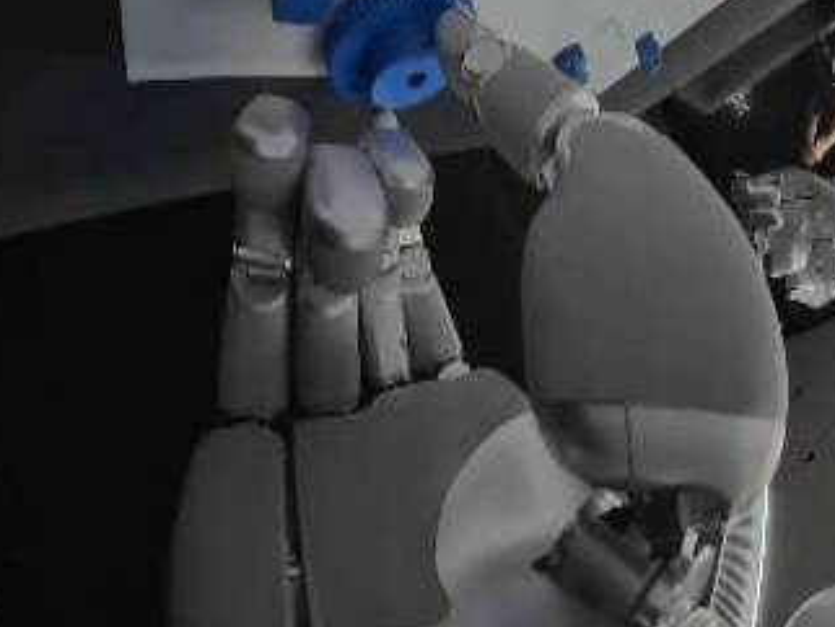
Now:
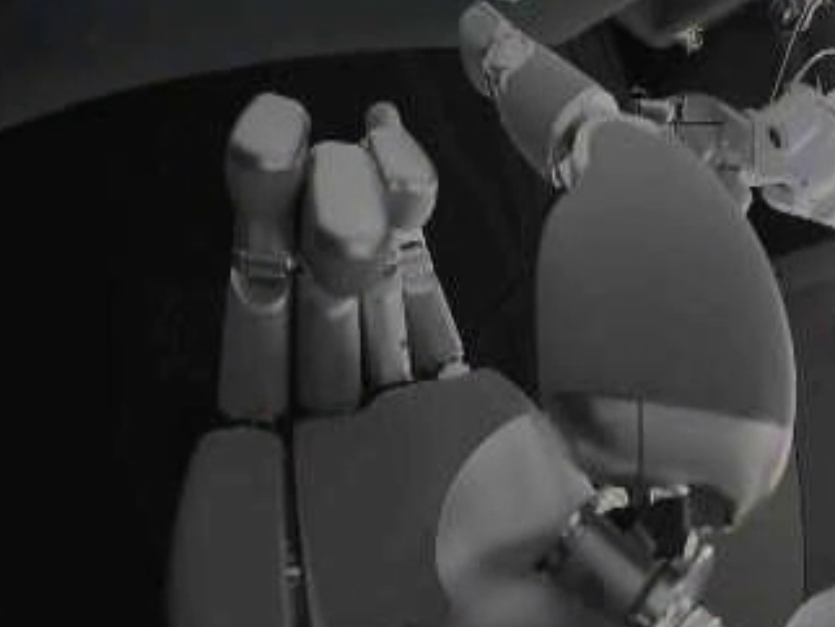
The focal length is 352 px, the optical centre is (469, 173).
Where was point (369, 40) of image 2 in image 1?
[461, 140]
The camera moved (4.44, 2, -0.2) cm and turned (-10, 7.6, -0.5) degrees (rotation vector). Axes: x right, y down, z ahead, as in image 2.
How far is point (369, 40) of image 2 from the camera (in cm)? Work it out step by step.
Match in image 1: (461, 140)
Lens distortion: too large to triangulate
Depth ≈ 31.6 cm
